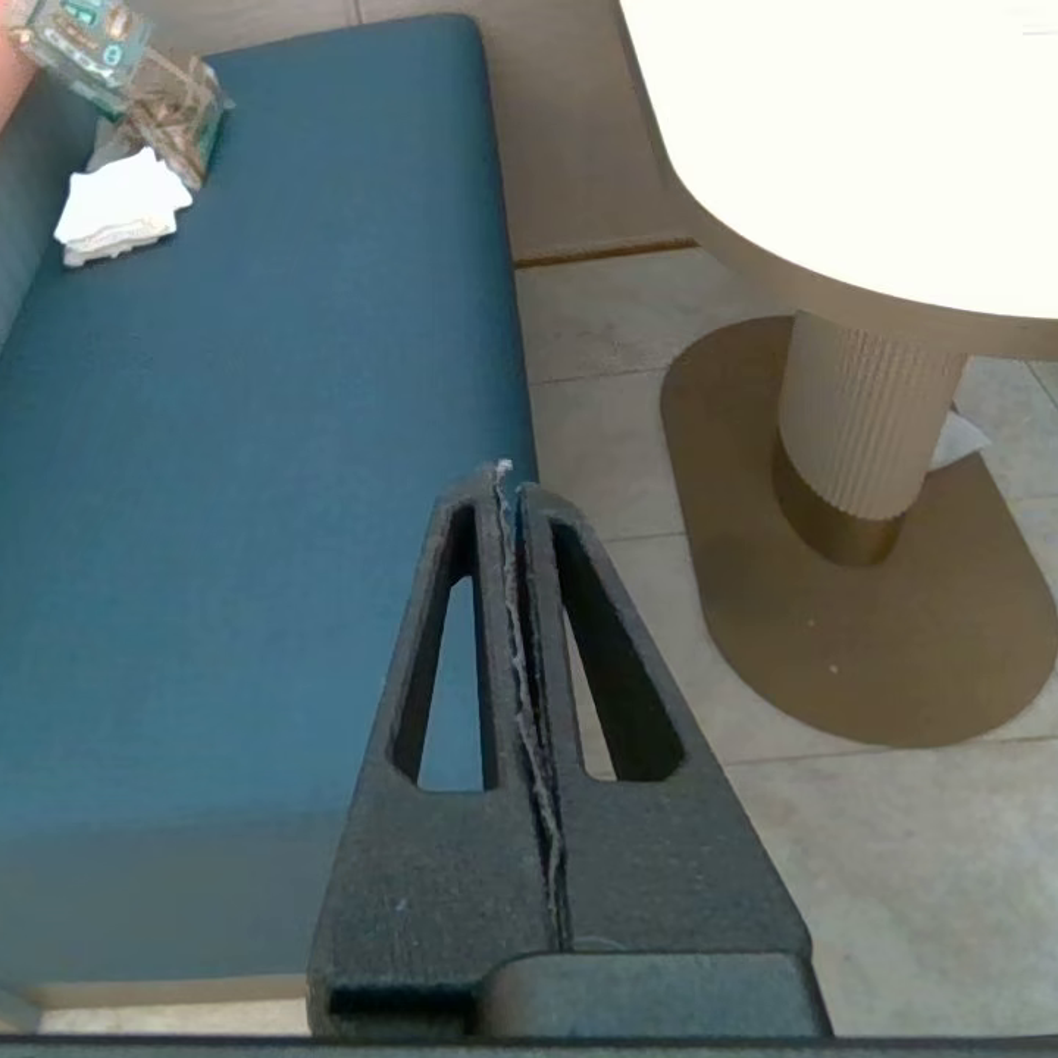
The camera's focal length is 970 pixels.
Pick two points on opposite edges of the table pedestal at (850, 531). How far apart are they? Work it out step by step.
Physical span ≈ 41.3 cm
Edges: (698, 587), (991, 480)
Apparent span = √((991 - 698)² + (587 - 480)²) = 312 px
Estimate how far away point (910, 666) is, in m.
1.082
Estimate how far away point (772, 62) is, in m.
0.508
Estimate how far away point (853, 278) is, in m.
0.380
